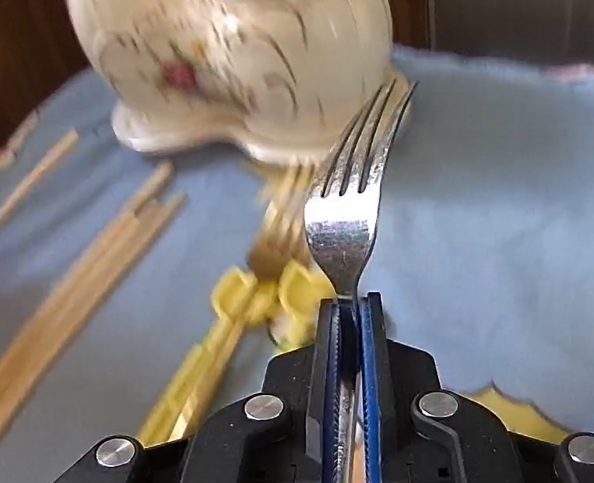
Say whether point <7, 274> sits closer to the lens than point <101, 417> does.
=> no
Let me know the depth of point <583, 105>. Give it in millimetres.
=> 241 mm
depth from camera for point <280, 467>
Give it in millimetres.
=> 75 mm
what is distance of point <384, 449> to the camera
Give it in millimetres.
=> 75 mm
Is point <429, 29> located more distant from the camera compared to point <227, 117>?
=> yes
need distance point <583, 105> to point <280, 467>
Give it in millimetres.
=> 268 mm
